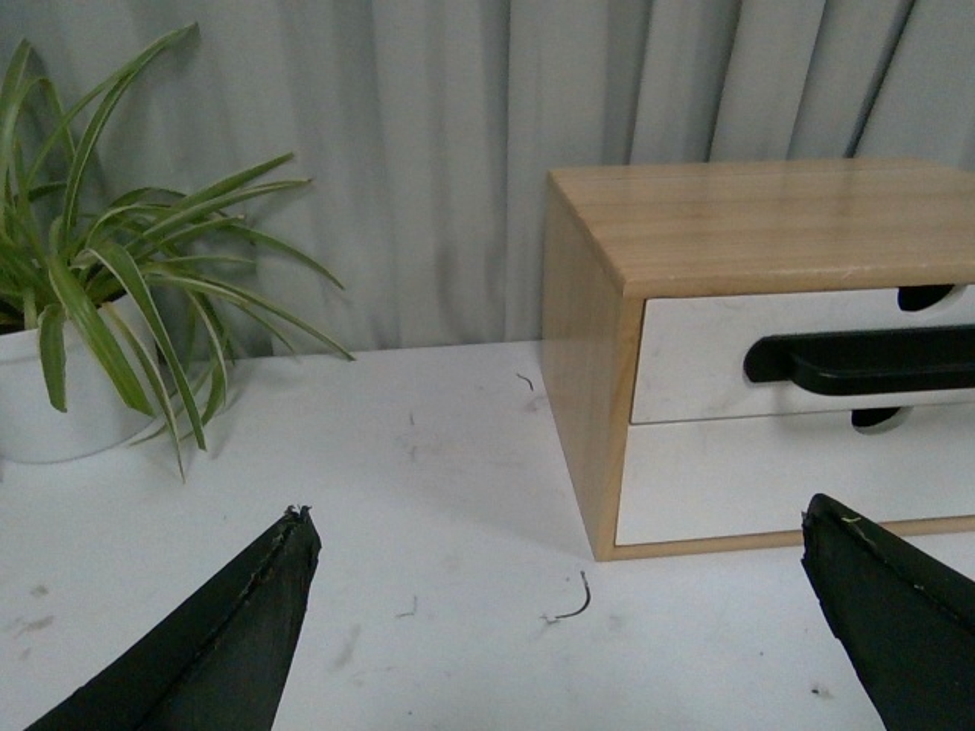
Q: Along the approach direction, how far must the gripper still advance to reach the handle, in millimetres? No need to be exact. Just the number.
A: 204
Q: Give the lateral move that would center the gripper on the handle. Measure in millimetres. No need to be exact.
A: right by 195
